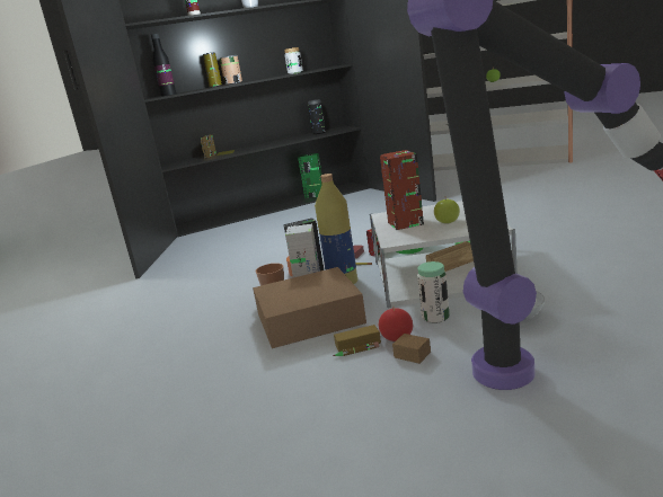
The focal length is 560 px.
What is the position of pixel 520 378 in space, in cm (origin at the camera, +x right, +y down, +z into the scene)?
(33.7, 23.2, 101.3)

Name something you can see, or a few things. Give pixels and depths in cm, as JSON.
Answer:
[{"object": "jar", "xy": [433, 292], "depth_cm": 126.6}, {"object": "block", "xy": [452, 256], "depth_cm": 153.5}, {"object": "bottle", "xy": [335, 229], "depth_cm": 151.4}, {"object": "box", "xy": [401, 189], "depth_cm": 144.2}]

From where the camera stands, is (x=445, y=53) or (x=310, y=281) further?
(x=310, y=281)

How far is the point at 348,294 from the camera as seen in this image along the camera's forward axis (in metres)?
1.33

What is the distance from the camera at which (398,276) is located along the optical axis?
1.55m

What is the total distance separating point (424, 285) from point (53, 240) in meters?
1.97

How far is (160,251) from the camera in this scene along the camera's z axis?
210.3 centimetres

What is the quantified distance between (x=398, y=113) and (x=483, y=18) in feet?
4.78

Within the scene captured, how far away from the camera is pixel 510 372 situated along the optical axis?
101.4 centimetres

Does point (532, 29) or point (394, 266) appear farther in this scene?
point (394, 266)

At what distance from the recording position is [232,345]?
1.34m

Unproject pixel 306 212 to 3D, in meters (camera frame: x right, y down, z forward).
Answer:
(-0.107, -0.151, 2.372)

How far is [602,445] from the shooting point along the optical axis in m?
0.86

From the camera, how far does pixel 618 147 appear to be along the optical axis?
3.596 feet

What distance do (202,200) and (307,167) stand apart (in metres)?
0.48

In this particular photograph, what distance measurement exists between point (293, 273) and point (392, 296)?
274mm

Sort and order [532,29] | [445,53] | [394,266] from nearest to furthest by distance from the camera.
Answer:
[445,53], [532,29], [394,266]

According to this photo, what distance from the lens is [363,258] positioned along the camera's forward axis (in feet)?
5.77
